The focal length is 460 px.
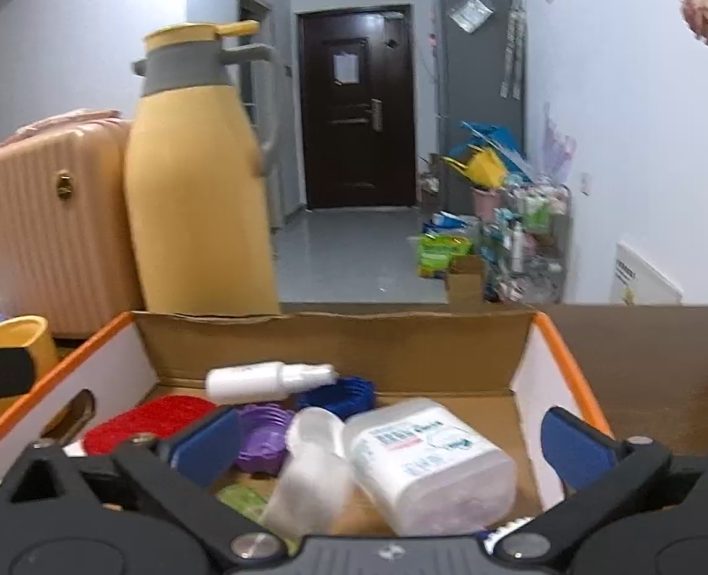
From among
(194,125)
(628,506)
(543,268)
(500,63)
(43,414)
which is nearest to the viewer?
(628,506)

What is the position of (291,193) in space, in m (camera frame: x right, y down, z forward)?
(-0.597, -0.889, 4.308)

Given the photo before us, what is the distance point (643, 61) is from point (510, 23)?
173.2 centimetres

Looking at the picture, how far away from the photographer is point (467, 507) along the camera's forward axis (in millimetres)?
190

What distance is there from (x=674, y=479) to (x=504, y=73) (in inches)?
114.63

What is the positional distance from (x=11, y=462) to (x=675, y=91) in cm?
128.7

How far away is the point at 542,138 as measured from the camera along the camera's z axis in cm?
217.1

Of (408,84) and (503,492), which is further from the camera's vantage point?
(408,84)

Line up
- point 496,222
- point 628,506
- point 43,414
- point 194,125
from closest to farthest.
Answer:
point 628,506 → point 43,414 → point 194,125 → point 496,222

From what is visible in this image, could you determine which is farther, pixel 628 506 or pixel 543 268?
pixel 543 268

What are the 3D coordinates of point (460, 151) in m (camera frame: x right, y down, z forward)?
(0.613, -0.802, 2.567)

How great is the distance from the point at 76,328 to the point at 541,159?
2276 millimetres

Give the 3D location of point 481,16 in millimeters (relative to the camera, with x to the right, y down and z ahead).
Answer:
(745, -1674, 2396)

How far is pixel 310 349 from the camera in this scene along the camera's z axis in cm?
33.9

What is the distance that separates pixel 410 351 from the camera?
328mm

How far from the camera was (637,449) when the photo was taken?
0.077m

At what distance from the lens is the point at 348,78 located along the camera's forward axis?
4.167 metres

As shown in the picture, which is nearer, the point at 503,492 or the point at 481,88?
the point at 503,492

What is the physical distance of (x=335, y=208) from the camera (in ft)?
15.197

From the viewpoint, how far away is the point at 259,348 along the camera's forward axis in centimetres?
34.5

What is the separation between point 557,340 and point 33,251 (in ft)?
1.638

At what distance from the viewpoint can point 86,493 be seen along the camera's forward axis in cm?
6.3

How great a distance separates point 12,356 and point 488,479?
209 millimetres
